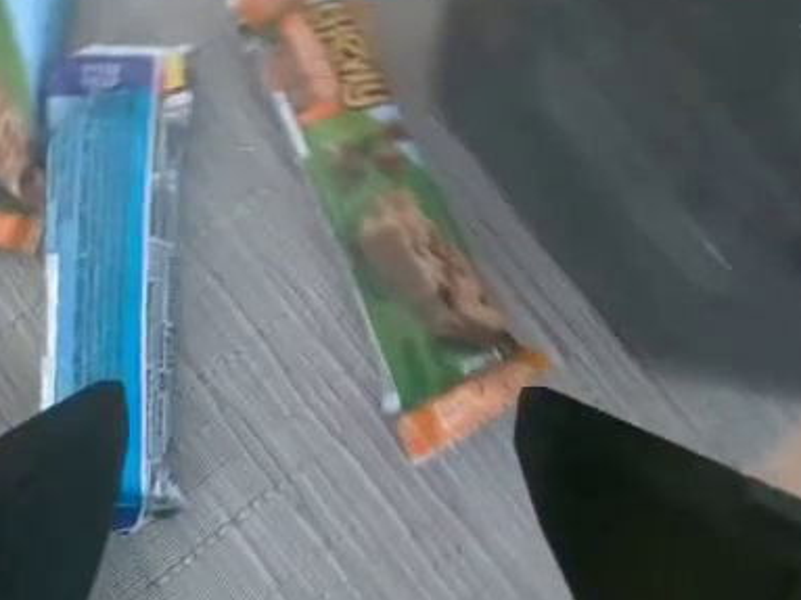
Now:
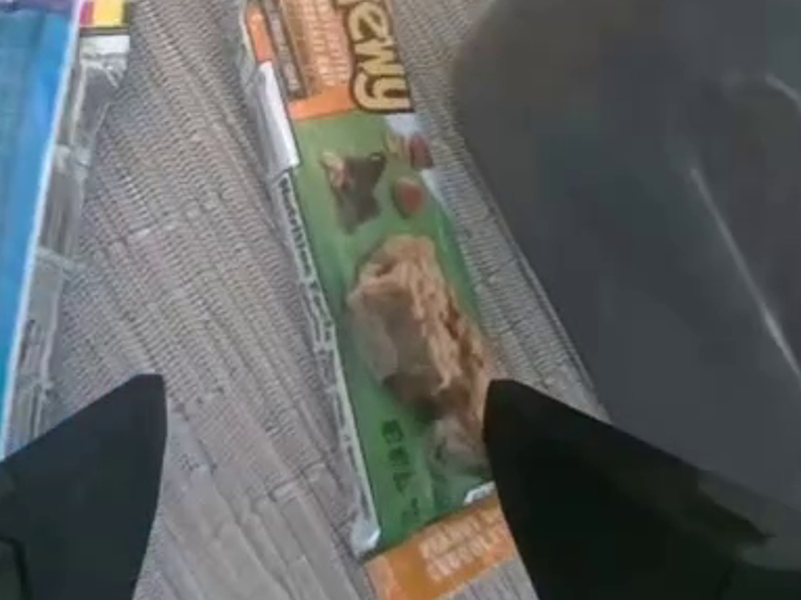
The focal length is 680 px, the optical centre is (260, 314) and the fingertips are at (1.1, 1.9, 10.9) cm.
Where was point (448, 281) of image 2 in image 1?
[429, 217]
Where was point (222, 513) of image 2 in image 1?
[296, 400]
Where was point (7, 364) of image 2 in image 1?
[140, 312]
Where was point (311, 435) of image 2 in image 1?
[352, 339]
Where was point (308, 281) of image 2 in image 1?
[332, 233]
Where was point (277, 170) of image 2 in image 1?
[300, 162]
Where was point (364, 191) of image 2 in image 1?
[356, 165]
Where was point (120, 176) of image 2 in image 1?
[200, 184]
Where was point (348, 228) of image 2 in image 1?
[348, 193]
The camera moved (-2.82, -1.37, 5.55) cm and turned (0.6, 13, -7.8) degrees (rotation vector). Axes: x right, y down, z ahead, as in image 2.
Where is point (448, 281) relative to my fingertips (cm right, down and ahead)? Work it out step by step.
Same point in image 1: (429, 217)
Lens distortion: small
With the camera's turn undone = (429, 217) rotated by (-0.6, -13, 7.8) degrees = (282, 240)
Shift in x = 282 − 448 = -166 px
Pixels from centre = 282 − 260 = 22 px
Depth = (focal length × move right − pixels from centre × move ahead) / shift = (680 × (-2.82) − 22 × 5.55) / (-166) = (-1917.6 − 122.1) / (-166) = -2039.7 / (-166) = 12.3 cm
Right of the camera = (x − centre x) × depth / focal length = (448 − 260) × 12.3 / 680 = 3.4 cm
Down from the camera = (y − centre y) × depth / focal length = (281 − 314) × 12.3 / 680 = -0.6 cm
Offset = (right, down, depth) − fingertips = (3.4, -0.6, 12.3) − (1.1, 1.9, 10.9) = (2.3, -2.5, 1.4) cm
Between the fingers? no
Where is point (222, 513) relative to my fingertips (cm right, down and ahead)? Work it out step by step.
Same point in image 1: (296, 400)
Lens distortion: small
With the camera's turn undone = (296, 400) rotated by (-0.6, -13, 7.8) degrees = (128, 402)
Shift in y = 402 − 513 = -111 px
Pixels from centre = 402 − 314 = 88 px
Depth = (focal length × move down − pixels from centre × move ahead) / shift = (680 × (-1.37) − 88 × 5.55) / (-111) = (-931.6 − 488.4) / (-111) = -1420 / (-111) = 12.8 cm
Right of the camera = (x − centre x) × depth / focal length = (222 − 260) × 12.8 / 680 = -0.7 cm
Down from the camera = (y − centre y) × depth / focal length = (513 − 314) × 12.8 / 680 = 3.7 cm
Offset = (right, down, depth) − fingertips = (-0.7, 3.7, 12.8) − (1.1, 1.9, 10.9) = (-1.8, 1.8, 1.9) cm
Between the fingers? no
